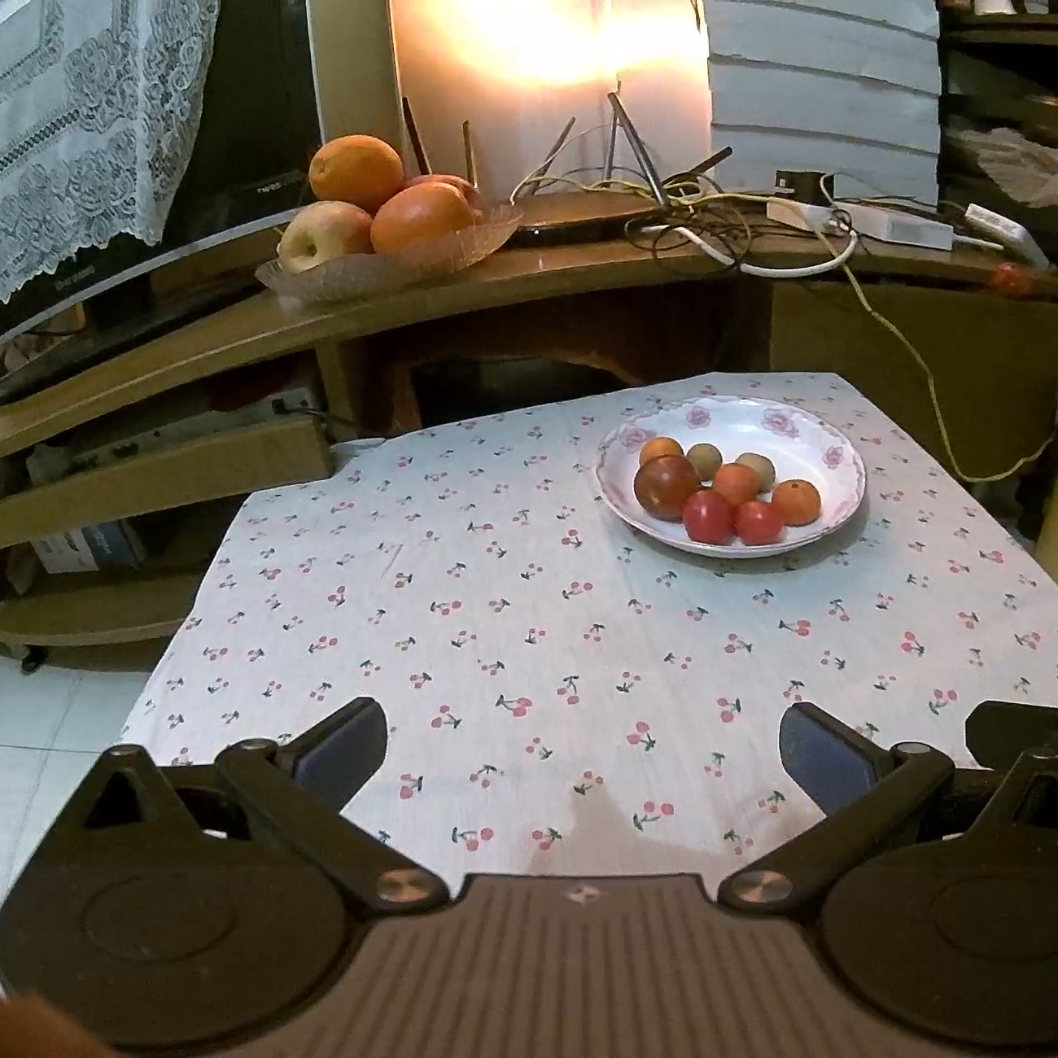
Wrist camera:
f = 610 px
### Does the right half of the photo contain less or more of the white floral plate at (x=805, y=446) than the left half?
more

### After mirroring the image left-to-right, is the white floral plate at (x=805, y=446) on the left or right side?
left

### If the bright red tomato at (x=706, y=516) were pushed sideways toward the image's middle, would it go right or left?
left

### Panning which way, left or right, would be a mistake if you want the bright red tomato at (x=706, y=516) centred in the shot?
left

